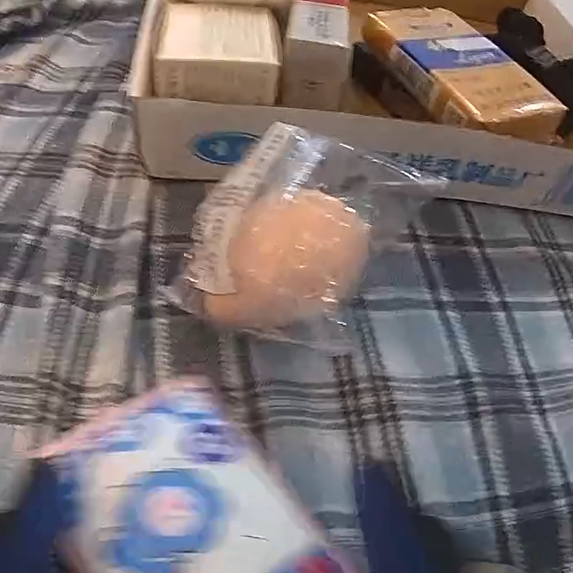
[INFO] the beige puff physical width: 3.7 cm
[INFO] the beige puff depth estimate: 14.0 cm
